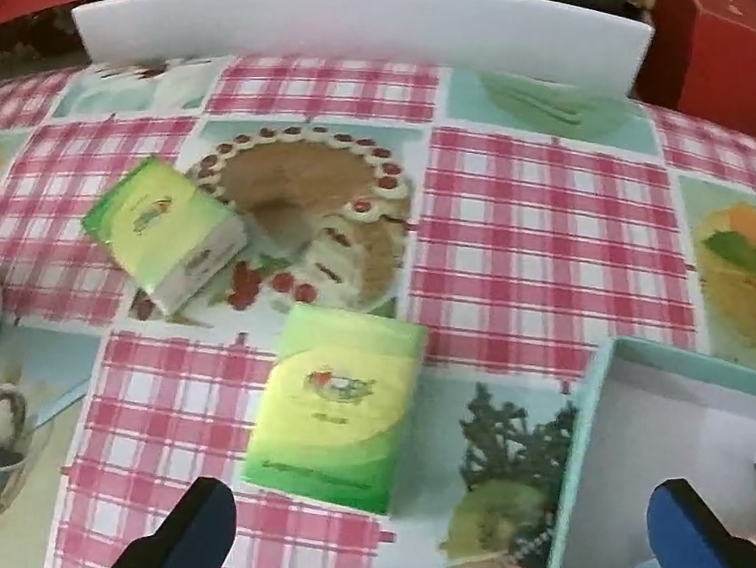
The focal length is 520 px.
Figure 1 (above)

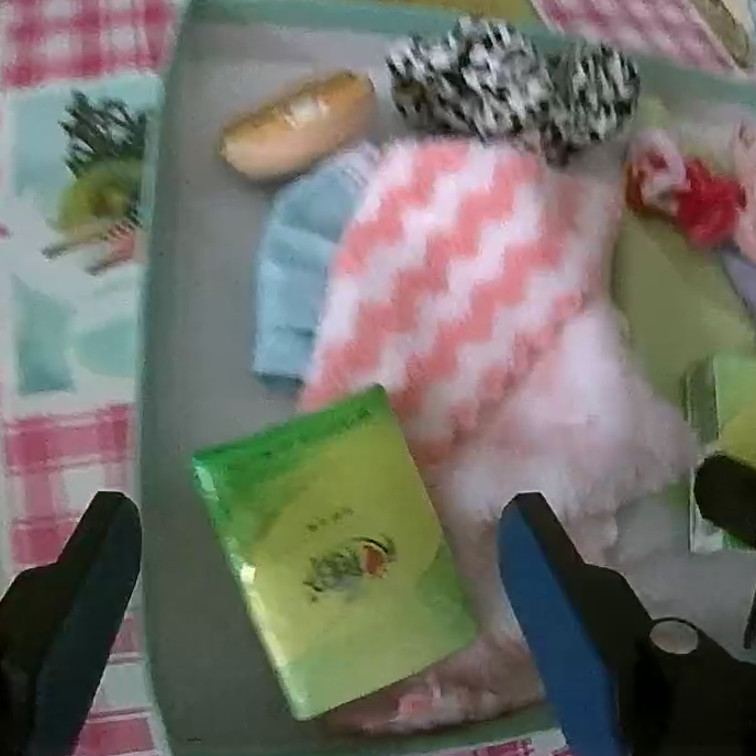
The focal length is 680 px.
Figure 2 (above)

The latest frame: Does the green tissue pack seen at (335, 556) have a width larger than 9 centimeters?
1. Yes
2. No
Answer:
2.
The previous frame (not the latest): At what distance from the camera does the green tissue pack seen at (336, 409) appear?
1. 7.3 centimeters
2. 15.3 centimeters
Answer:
2.
